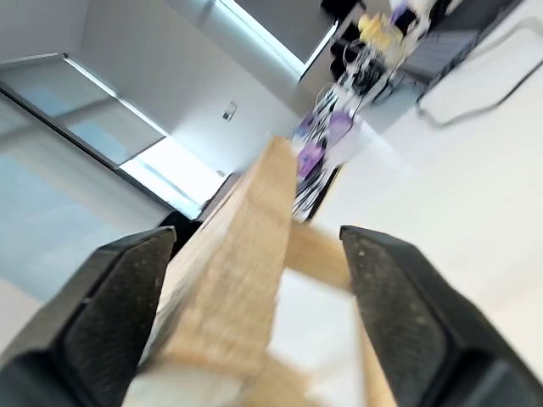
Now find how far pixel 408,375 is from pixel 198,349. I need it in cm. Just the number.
5.3
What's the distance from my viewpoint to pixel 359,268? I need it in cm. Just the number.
8.4
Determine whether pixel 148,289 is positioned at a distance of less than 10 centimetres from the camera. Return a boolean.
true
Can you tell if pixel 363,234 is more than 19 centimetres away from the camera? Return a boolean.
false
